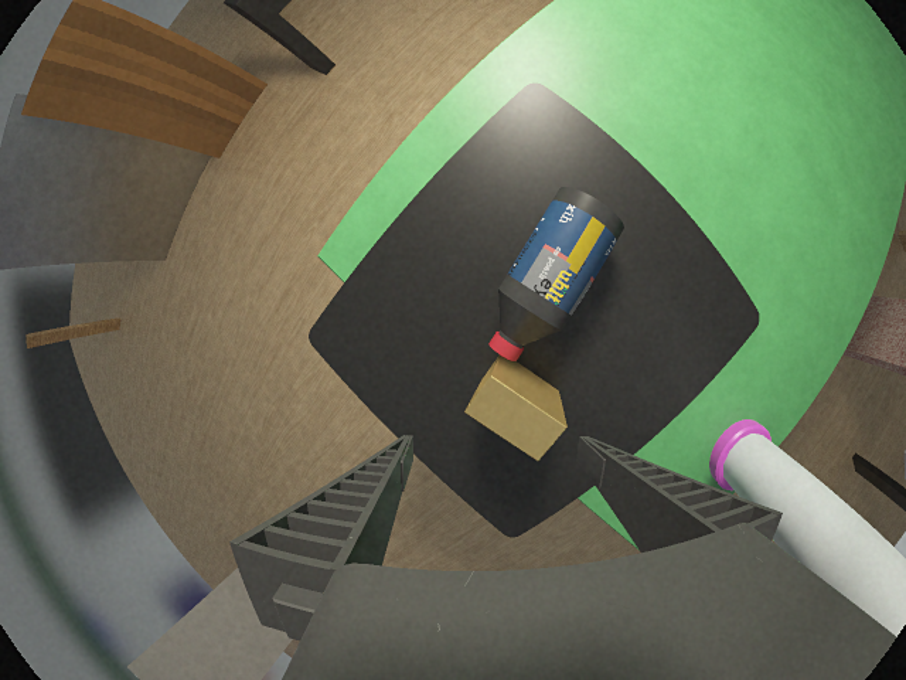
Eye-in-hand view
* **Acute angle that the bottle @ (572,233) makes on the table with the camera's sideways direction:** 59°
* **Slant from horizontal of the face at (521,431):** 0°
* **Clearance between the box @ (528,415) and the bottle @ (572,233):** 0.7 centimeters
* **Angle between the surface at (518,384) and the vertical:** 0°
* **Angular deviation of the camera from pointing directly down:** 16°
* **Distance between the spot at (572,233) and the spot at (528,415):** 14.8 centimeters
